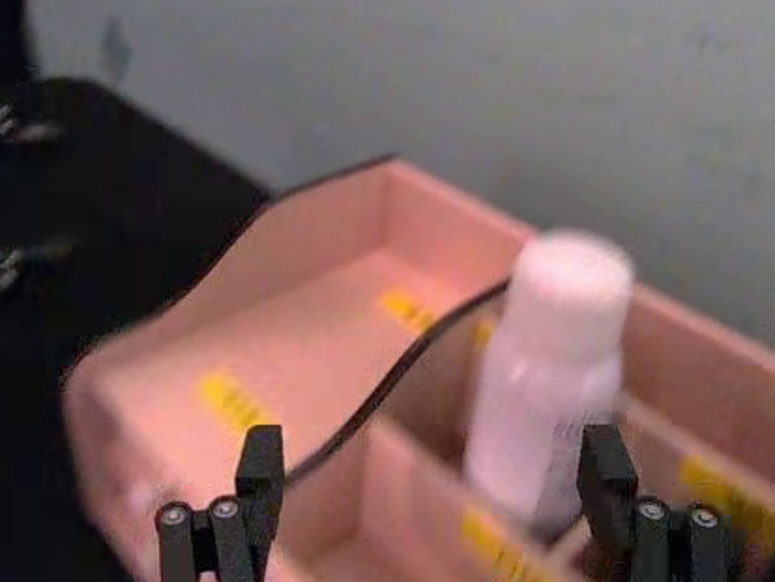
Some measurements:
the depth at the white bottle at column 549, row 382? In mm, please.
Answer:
In this image, the depth of the white bottle at column 549, row 382 is roughly 221 mm.
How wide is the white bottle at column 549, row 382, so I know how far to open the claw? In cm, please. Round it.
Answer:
The breadth of the white bottle at column 549, row 382 is about 4 cm.
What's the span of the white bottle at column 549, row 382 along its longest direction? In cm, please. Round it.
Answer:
Tip to tip, the white bottle at column 549, row 382 measures about 10 cm.
